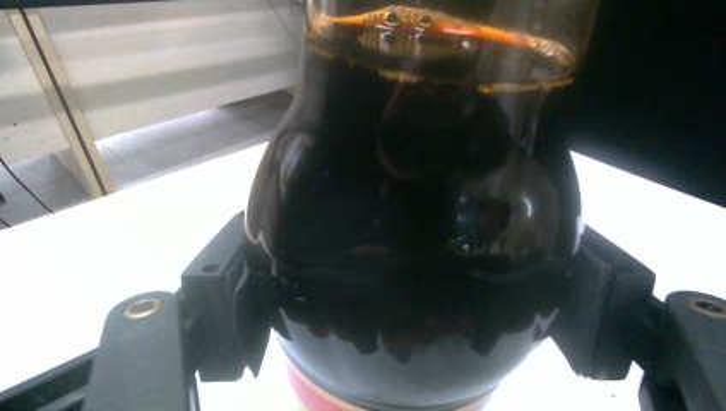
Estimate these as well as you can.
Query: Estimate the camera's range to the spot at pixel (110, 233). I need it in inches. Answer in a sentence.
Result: The spot at pixel (110, 233) sits 12.1 inches from the camera.
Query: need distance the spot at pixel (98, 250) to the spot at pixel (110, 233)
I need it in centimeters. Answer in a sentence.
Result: The straight-line distance between the spot at pixel (98, 250) and the spot at pixel (110, 233) is 4.4 centimeters.
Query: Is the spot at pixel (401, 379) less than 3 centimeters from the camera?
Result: no
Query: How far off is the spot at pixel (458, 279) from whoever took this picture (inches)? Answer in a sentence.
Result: The spot at pixel (458, 279) sits 2.2 inches from the camera.
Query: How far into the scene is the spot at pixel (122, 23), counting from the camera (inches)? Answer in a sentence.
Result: Measured from the camera, the spot at pixel (122, 23) is 43.9 inches away.
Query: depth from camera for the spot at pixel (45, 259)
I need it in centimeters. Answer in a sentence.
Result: In camera coordinates, the spot at pixel (45, 259) has a depth of 28.1 centimeters.
